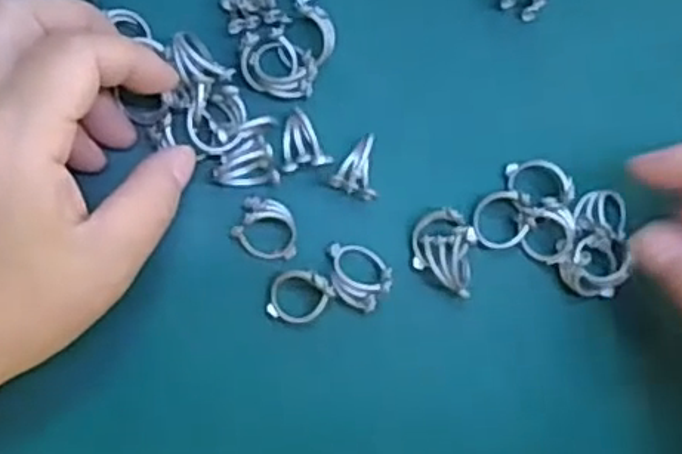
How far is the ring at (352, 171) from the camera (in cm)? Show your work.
Edge pixels: (368, 133), (368, 200)
True size ≈ 2.4 cm
Size in pixels = 200 − 133 = 67 px
Focal length ≈ 870 px
Distance from the camera = focal length × true size / size in pixels = 870 × 2.4 / 67 = 31.2 cm
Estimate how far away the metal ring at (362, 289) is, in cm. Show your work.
Edge pixels: (359, 245), (360, 311)
True size ≈ 2.4 cm
Size in pixels = √((360 − 359)² + (311 − 245)²) = 66 px
Distance from the camera = focal length × true size / size in pixels = 870 × 2.4 / 66 = 31.6 cm
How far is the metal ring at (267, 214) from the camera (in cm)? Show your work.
Edge pixels: (230, 232), (297, 232)
True size ≈ 2.4 cm
Size in pixels = 297 − 230 = 67 px
Distance from the camera = focal length × true size / size in pixels = 870 × 2.4 / 67 = 31.2 cm
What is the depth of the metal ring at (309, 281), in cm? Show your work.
Edge pixels: (268, 296), (334, 296)
True size ≈ 2.3 cm
Size in pixels = 334 − 268 = 66 px
Distance from the camera = focal length × true size / size in pixels = 870 × 2.3 / 66 = 30.3 cm
